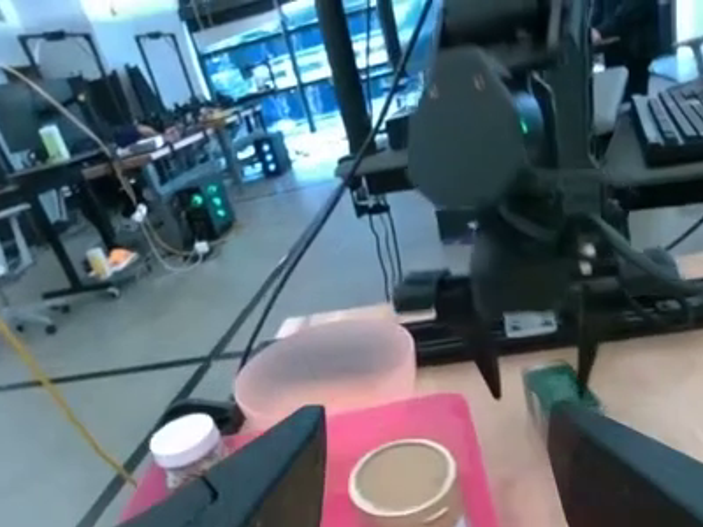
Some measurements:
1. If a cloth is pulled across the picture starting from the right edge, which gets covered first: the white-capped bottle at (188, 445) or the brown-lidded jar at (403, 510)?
The brown-lidded jar
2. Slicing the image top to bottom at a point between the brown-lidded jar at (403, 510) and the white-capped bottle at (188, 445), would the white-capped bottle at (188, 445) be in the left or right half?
Left
